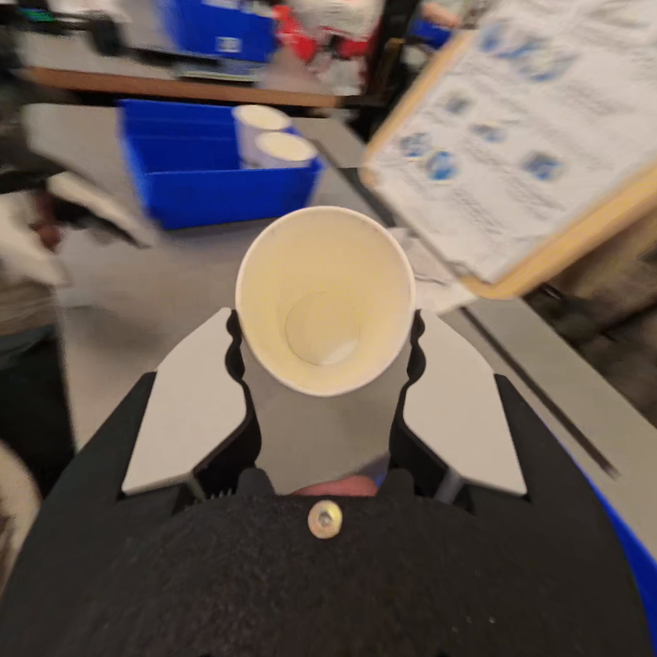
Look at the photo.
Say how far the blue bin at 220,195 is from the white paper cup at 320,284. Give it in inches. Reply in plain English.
The blue bin at 220,195 and the white paper cup at 320,284 sit about 14.6 in from each other.
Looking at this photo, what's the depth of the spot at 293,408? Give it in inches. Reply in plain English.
The image puts the spot at 293,408 at a depth of 13.7 in.
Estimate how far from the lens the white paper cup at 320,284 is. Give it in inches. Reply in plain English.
The distance between the lens and the white paper cup at 320,284 is 6.7 in.
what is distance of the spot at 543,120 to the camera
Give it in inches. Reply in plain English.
The distance from the camera to the spot at 543,120 is 13.1 in.
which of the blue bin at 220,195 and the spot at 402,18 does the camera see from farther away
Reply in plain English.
Seen from the camera, of the blue bin at 220,195 and the spot at 402,18 the further one is the spot at 402,18.
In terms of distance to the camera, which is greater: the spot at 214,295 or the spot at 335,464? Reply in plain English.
Checking the spot at 214,295 against the spot at 335,464, the farther from the camera turns out to be the spot at 214,295.
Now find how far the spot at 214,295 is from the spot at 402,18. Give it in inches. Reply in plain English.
Between the spot at 402,18 and the spot at 214,295, the distance is 60.5 in.
